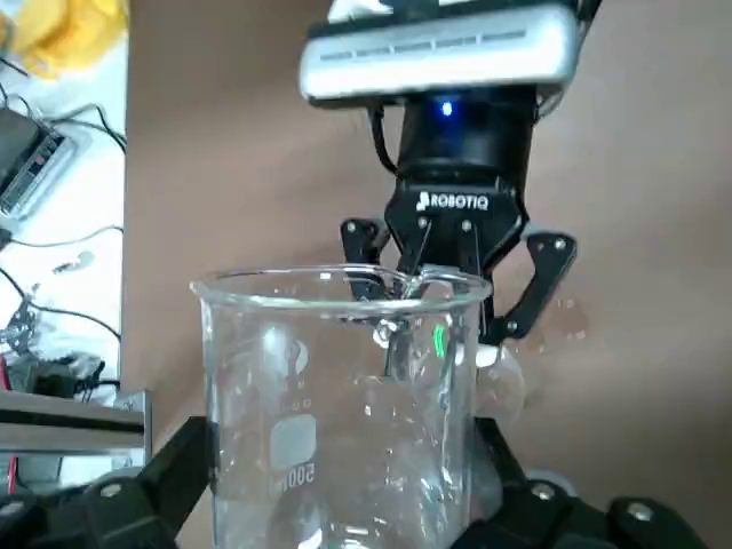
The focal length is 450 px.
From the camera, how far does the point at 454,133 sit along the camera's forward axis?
0.231 metres

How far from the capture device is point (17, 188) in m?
0.645

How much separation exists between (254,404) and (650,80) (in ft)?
1.731

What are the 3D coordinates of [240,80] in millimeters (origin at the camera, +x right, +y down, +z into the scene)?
(-182, -286, 631)

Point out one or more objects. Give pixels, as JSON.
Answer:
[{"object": "beaker", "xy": [344, 400]}]

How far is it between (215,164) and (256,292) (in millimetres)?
433

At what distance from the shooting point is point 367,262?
274 millimetres

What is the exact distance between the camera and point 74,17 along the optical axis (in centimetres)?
78.7

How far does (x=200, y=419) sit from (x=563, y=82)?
17.4 cm

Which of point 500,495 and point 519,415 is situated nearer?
point 500,495

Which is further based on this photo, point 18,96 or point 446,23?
point 18,96

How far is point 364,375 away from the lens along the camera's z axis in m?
0.139

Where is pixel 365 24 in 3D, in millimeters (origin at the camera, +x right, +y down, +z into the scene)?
(-1, -110, 190)

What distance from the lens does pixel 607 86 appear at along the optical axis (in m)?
0.472

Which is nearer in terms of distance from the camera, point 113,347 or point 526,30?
point 526,30

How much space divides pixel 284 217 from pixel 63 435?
0.978 ft

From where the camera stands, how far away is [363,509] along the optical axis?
0.143 metres

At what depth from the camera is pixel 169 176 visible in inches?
23.44
